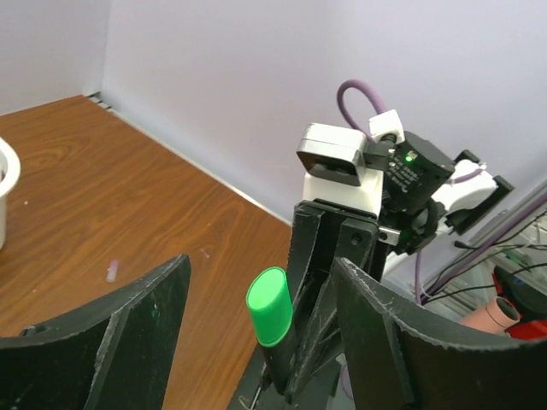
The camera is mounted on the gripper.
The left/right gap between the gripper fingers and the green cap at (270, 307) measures 0.4 centimetres right.
